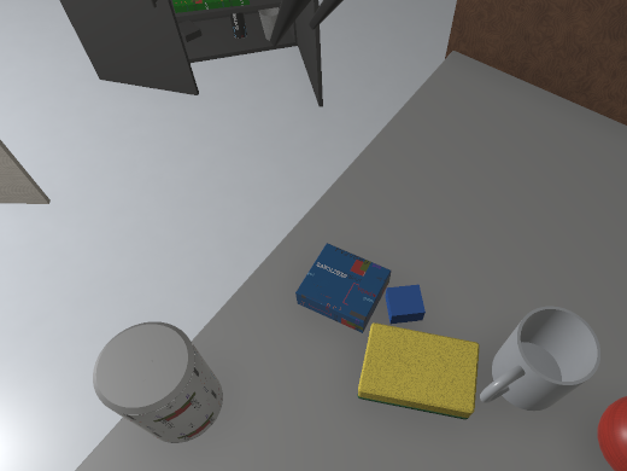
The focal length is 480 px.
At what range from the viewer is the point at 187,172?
1.597m

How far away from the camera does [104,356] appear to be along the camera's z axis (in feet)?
1.264

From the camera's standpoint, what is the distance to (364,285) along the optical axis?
501 mm

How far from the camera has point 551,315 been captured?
0.423 m

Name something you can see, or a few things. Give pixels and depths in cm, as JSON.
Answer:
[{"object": "block", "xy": [404, 303], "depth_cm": 49.4}, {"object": "can", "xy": [158, 382], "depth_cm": 37.1}, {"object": "mug", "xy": [550, 353], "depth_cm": 46.8}, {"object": "box", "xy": [344, 288], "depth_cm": 50.1}]

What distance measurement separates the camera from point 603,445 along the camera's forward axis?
387 mm

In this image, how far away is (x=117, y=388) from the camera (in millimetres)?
370

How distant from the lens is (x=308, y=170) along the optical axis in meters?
1.582

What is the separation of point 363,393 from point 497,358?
0.140 metres

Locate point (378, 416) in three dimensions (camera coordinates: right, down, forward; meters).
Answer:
(0.062, 0.174, 0.450)

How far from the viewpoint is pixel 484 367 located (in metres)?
0.469

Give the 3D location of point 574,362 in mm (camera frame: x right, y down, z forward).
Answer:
(251, 122, 429)
